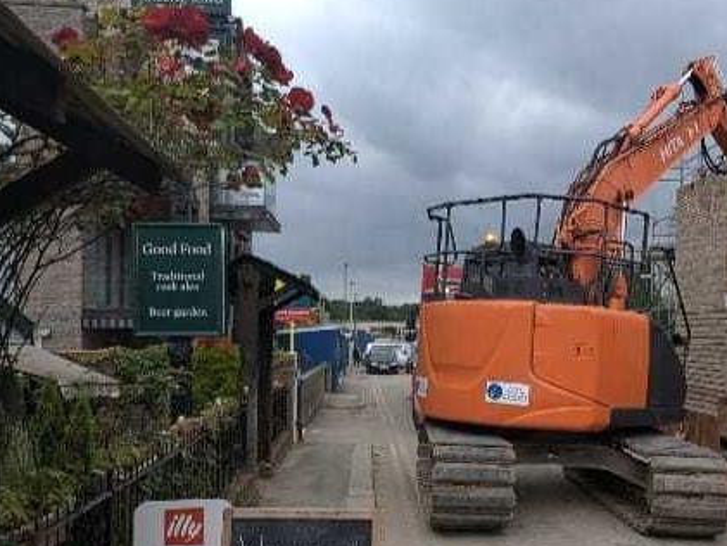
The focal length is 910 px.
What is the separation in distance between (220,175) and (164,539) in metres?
5.19

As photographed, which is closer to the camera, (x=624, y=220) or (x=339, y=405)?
(x=624, y=220)

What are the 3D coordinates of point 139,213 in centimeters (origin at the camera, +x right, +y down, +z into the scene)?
(-142, -37, 600)

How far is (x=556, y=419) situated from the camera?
882 cm

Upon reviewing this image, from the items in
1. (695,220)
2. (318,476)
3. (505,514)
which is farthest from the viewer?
(695,220)

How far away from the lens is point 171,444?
23.0ft

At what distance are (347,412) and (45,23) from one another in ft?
38.1

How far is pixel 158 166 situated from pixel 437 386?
6103 mm

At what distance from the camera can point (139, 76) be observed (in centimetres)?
685

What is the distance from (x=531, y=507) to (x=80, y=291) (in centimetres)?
1840

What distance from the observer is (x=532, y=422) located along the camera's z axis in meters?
8.84

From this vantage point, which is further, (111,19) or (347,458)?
(347,458)

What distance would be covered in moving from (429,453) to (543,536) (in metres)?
1.55

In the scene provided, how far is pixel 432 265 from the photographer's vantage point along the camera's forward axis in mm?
10710

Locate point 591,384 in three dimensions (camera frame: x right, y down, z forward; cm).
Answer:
(227, 111, 886)

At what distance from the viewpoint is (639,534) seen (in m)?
8.85

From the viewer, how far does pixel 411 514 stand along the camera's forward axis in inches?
397

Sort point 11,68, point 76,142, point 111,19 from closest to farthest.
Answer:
point 11,68, point 76,142, point 111,19

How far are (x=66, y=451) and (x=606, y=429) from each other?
221 inches

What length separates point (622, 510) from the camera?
9615mm

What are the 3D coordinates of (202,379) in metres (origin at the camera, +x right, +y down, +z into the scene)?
(-2.15, 1.45, 12.48)

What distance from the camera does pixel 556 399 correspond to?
29.0 ft

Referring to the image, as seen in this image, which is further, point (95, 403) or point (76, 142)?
point (95, 403)
